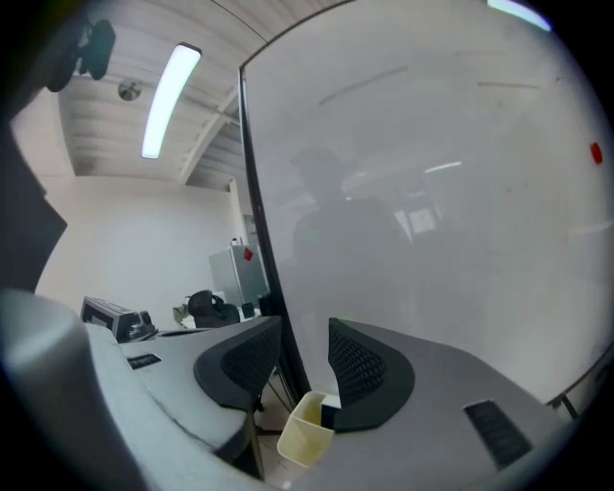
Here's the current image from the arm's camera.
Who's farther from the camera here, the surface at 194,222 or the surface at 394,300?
the surface at 194,222

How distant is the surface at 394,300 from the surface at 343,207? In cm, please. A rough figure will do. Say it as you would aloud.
thirteen centimetres

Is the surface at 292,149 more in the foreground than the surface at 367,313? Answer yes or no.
no

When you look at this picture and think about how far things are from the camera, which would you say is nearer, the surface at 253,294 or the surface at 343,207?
the surface at 343,207

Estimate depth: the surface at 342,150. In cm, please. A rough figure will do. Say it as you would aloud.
sixteen centimetres

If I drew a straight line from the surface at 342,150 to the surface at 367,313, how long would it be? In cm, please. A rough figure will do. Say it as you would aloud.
twenty-one centimetres

